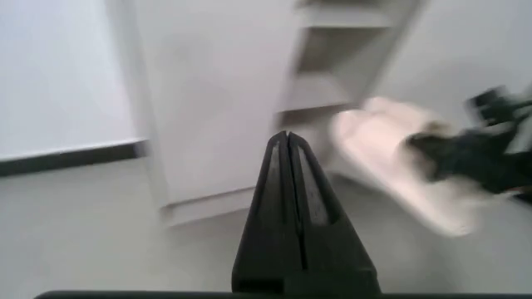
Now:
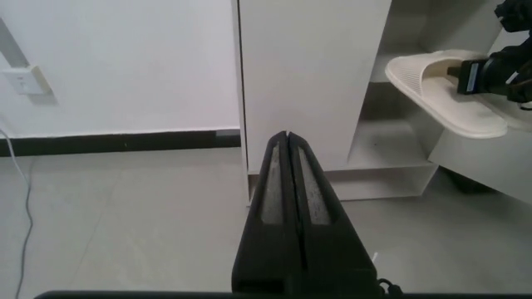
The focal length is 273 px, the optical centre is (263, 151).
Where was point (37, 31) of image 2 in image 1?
out of view
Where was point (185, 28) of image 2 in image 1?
[51, 105]
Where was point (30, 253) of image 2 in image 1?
out of view
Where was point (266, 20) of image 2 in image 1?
[152, 140]
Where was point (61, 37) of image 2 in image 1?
out of view
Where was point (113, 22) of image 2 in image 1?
out of view
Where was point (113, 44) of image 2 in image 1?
out of view
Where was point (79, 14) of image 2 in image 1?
out of view
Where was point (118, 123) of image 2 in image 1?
out of view
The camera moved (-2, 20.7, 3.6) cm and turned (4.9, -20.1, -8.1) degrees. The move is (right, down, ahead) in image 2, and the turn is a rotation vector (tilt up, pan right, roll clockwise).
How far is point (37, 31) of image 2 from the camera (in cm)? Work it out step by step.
Same point in image 1: out of view, so can't triangulate
Depth by eye ≈ 62.8 cm
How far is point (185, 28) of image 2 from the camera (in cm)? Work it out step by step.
Same point in image 1: (51, 105)
Lens distortion: small
With the camera's turn undone = (51, 105) rotated by (-4.9, 20.1, 8.1) degrees = (182, 116)
Shift in y = 116 − 28 = 88 px
Pixels from centre = 116 − 151 = -35 px
Depth = (focal length × move down − pixels from centre × move ahead) / shift = (273 × 20.7 − (-35) × 3.6) / 88 = (5651.1 − (-126)) / 88 = 5777.1 / 88 = 65.6 cm
